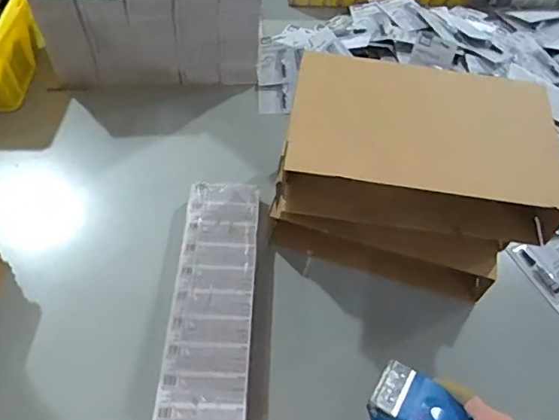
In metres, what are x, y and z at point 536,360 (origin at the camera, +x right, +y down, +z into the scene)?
(0.380, 0.221, 0.729)

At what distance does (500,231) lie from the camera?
60.0cm

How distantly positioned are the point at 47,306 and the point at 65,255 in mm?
80

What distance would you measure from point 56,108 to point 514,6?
102.9cm

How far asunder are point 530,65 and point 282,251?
0.619 m

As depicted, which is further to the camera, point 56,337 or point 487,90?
point 56,337

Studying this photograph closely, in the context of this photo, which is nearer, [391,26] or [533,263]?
[533,263]

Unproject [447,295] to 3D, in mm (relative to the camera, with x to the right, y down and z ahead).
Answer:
(257, 130, 756)

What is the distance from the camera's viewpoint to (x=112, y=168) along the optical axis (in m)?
0.845

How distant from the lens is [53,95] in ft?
3.141

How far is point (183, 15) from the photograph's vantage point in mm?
853

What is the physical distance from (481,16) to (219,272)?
2.660ft

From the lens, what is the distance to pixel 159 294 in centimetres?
73.5

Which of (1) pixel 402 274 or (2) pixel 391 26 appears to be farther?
(2) pixel 391 26

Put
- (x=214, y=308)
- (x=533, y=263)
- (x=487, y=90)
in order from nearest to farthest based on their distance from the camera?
(x=487, y=90)
(x=214, y=308)
(x=533, y=263)

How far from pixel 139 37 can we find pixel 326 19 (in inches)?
17.18

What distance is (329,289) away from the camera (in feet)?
2.482

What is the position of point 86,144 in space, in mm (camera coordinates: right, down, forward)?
(-339, -116, 882)

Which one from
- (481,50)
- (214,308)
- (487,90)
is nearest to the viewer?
(487,90)

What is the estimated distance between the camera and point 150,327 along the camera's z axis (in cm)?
71.9

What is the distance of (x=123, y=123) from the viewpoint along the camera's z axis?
3.318 feet

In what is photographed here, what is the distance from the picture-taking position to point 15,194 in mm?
839

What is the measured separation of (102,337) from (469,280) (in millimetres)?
539
